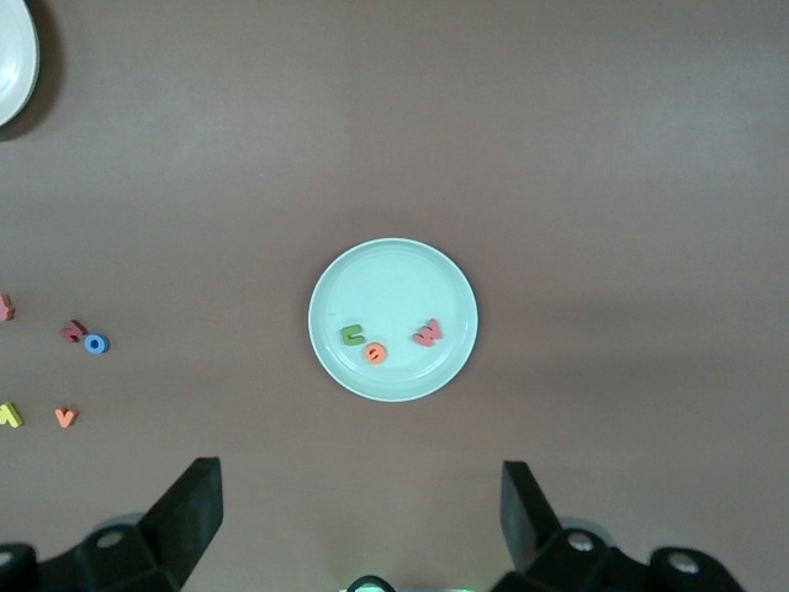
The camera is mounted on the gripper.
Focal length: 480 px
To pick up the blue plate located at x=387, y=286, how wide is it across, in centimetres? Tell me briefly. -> Somewhere near 19.9 centimetres.
